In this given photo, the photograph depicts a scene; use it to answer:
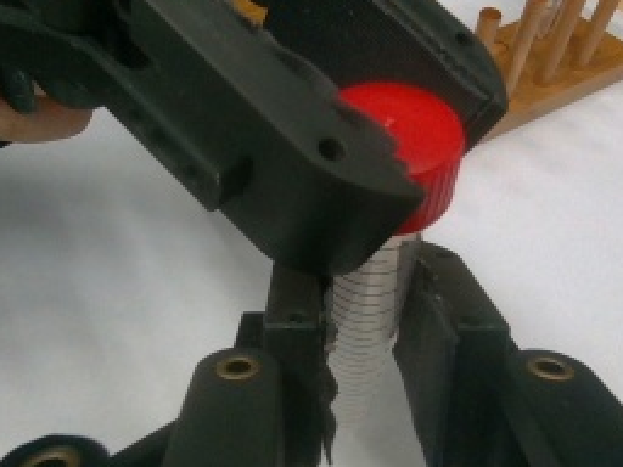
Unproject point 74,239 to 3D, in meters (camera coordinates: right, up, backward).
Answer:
(-0.114, -0.003, -0.254)

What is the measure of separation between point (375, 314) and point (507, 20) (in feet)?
1.158

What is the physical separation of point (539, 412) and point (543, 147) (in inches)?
10.33

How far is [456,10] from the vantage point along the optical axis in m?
0.386

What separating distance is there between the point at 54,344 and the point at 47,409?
29mm

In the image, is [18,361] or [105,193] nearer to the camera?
[18,361]

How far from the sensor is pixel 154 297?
233 millimetres

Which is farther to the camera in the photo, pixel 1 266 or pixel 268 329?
pixel 1 266

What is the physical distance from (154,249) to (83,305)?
41mm

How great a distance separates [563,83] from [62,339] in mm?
293

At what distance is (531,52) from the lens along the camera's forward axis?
31.6cm

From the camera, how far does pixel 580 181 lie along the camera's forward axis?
278 mm

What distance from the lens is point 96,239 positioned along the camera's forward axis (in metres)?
0.254

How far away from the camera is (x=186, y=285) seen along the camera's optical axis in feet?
0.780

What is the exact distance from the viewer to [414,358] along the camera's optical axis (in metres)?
0.089

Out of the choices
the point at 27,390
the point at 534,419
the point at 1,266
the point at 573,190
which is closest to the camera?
the point at 534,419

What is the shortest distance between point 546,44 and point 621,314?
0.497 ft

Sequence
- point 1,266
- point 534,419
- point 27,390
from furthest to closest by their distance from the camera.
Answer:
point 1,266
point 27,390
point 534,419

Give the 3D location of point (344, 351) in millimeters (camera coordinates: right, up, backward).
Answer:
(6, -22, -96)

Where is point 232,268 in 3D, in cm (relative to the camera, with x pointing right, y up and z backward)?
(-3.6, -1.6, -24.4)

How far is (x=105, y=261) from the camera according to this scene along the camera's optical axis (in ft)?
0.807

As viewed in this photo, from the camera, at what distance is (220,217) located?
265 mm

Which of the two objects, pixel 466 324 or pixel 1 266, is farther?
pixel 1 266
